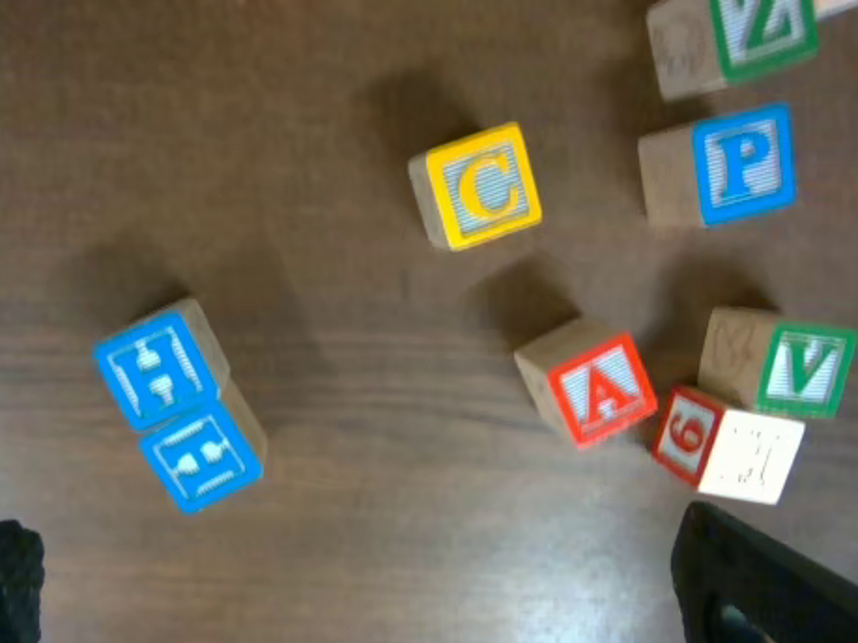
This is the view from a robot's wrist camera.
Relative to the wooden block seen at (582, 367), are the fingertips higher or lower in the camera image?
The fingertips are lower in the camera image.

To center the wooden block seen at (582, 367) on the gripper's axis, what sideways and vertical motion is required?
It's 7.8 centimeters right and 2.2 centimeters down in the gripper's frame.

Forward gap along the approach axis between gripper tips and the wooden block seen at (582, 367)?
10.0 centimeters in the pointing direction.

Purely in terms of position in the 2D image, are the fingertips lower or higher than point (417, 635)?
In the 2D image, the fingertips appear higher than point (417, 635).

